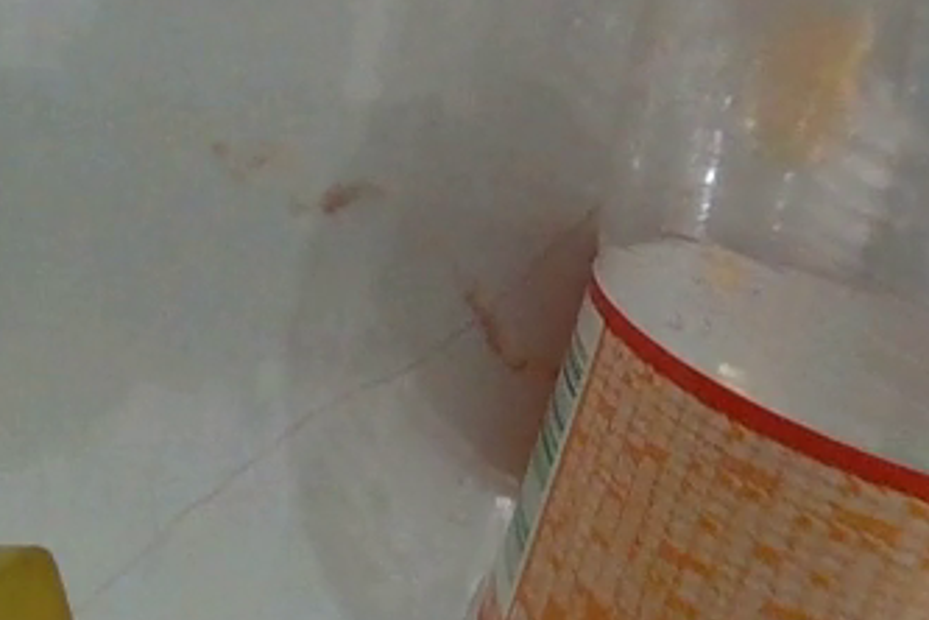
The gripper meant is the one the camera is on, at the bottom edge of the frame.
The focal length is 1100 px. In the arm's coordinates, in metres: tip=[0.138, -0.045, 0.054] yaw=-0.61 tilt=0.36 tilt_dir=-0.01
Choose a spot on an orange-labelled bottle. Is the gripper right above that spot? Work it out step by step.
Orange-labelled bottle: pixel (829, 585)
Where the gripper would land: (615, 610)
Gap right in the picture ≈ 0.013 m
Gap up in the picture ≈ 0.008 m
Picture right, in the arm's axes = (cos(yaw), sin(yaw)) = (cos(-0.61), sin(-0.61)) = (0.820, -0.573)
Picture up, in the arm's axes = (-sin(yaw), cos(yaw)) = (0.573, 0.820)
Move = gap right × picture right + gap up × picture up = 0.013 × (0.820, -0.573) + 0.008 × (0.573, 0.820) = (0.015, -0.001) m
Goal = tip + move = (0.138, -0.045) + (0.015, -0.001) = (0.153, -0.046) m
Distance to move = √(0.015² + (-0.001)²) = 0.015 m
Lined up (within 0.02 m)? 0.015 < 0.02, so yes
